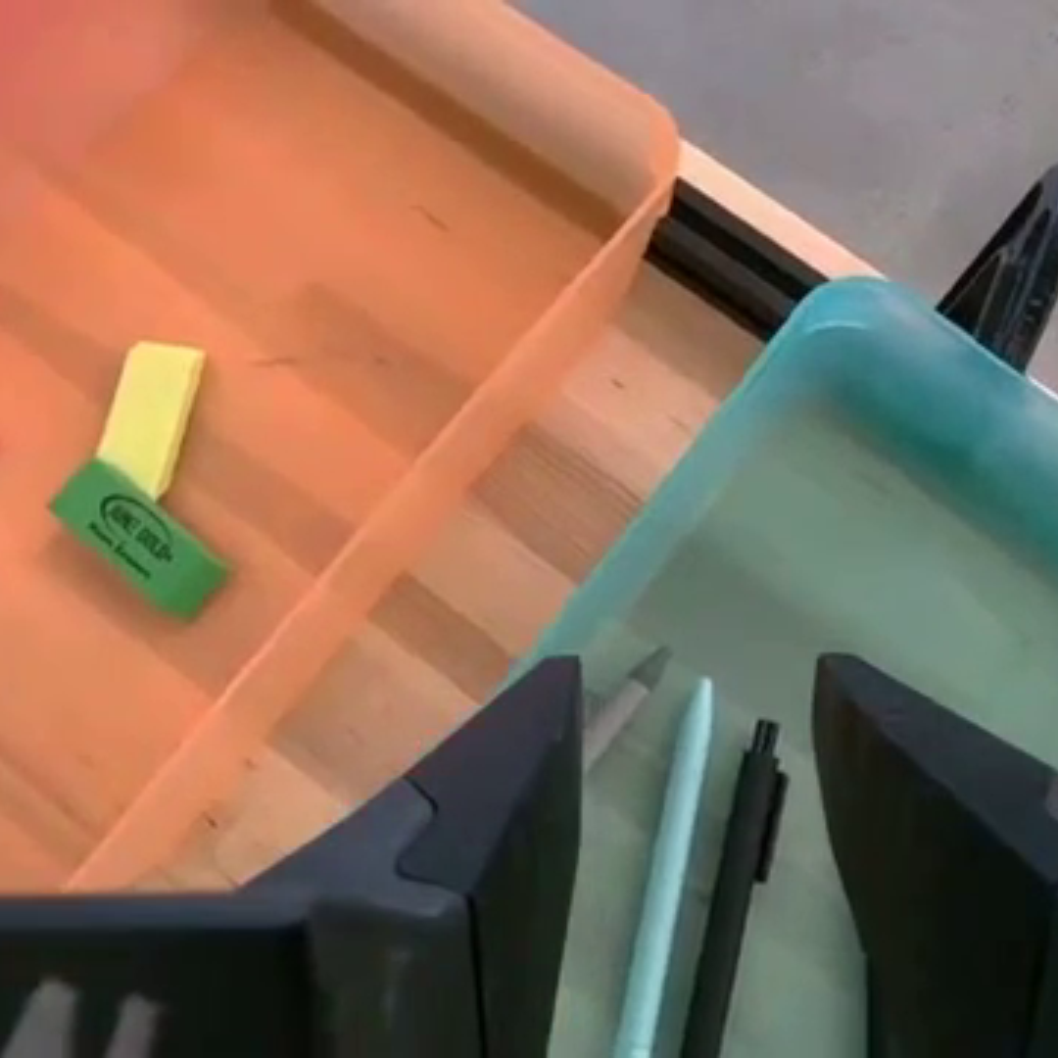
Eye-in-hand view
As seen in the frame, should the grey pen located at (612, 715) be carried up or down to reach the yellow eraser located at (154, 395)?
(A) up
(B) down
A
Relative to the photo, should the light blue pen located at (697, 724) be pushed down or up so it arrives at the mint-green bin located at (900, 515)?
(A) up
(B) down
A
Is the yellow eraser located at (154, 395) skinnier than 4 cm?
(A) No
(B) Yes
B
When the mint-green bin located at (900, 515) is moved to the grey pen located at (612, 715), does it go right or left in the photo?
(A) left
(B) right
A
Left or right: in which direction does the light blue pen located at (697, 724) need to move to be horizontally centred, with the camera kept still?
(A) left
(B) right
A
For the green eraser located at (104, 509) to end up at the light blue pen located at (697, 724), does it shift right or left?
(A) left
(B) right
B
To reach the yellow eraser located at (154, 395), which way would the light blue pen located at (697, 724) need to slide across the image, right or left?
(A) right
(B) left
B
On screen, must the light blue pen located at (697, 724) move down or up to reach the green eraser located at (104, 509)?
(A) down
(B) up
B
